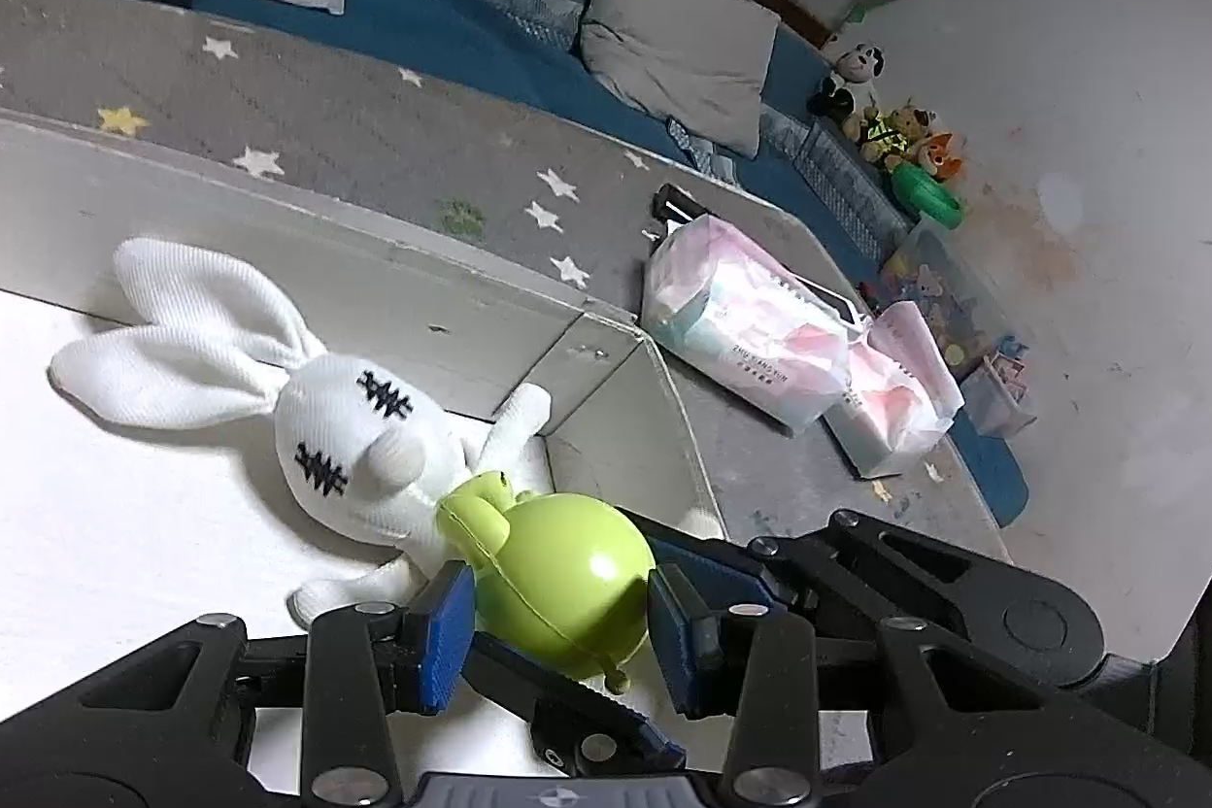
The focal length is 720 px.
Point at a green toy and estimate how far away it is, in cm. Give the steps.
Location: (558, 565)
Edge pixels: (513, 645), (571, 494)
Span in the image = √((571 − 513)² + (645 − 494)²) = 162 px
Actual span ≈ 3.9 cm
Depth = focal length × actual span / span in the image = 720 × 3.9 / 162 = 17.3 cm
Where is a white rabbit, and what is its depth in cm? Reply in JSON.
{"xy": [370, 452], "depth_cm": 19.2}
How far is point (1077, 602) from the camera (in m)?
0.149
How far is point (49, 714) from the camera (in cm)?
6.0
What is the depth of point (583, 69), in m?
1.694
